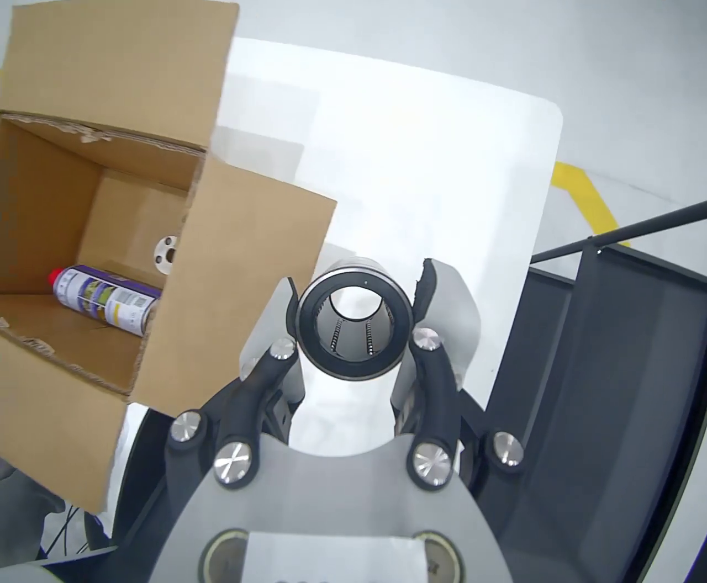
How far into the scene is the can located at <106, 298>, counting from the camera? 32.3 cm.
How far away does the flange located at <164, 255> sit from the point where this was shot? 36.1 cm.
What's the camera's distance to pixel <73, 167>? 35.9 cm.
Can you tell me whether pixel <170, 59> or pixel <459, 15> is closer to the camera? Pixel <170, 59>.
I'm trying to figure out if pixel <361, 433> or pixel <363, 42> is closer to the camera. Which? Pixel <361, 433>.
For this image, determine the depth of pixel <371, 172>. 36.9 cm.
